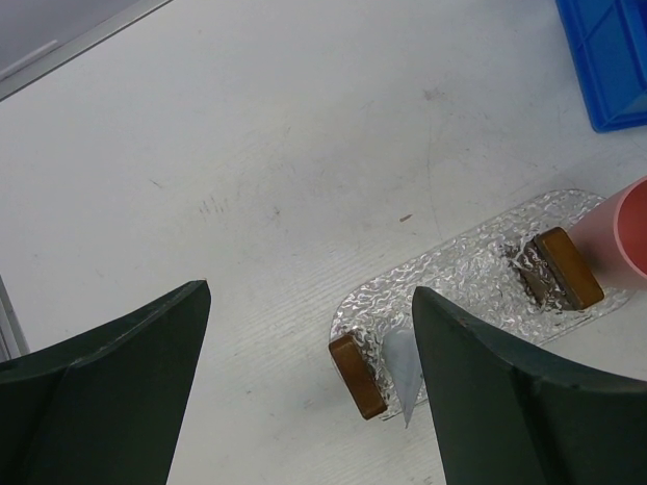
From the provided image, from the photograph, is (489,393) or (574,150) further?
(574,150)

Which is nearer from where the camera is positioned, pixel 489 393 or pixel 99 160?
pixel 489 393

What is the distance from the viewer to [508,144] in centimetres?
39.2

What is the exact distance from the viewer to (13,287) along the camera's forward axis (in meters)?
0.423

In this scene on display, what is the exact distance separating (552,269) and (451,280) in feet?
0.307

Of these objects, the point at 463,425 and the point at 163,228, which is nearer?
the point at 463,425

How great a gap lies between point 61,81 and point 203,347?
347 millimetres

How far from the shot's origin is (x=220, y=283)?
0.398 meters

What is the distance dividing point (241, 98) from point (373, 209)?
18.5 centimetres

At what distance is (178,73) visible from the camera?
44.7cm

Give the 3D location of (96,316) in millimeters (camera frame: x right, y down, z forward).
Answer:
(-229, 75, 407)

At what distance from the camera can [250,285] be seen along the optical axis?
0.395 metres

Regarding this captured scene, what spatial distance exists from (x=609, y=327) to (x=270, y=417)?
12.18 inches

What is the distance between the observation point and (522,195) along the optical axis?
15.02 inches

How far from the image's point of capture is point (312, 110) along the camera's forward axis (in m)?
0.421

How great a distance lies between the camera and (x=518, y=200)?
38.1 centimetres

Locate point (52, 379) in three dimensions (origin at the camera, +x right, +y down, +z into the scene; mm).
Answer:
(-44, 22, 66)

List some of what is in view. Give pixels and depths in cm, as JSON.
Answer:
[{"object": "mid-worktop tray", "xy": [460, 274], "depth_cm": 37.3}]
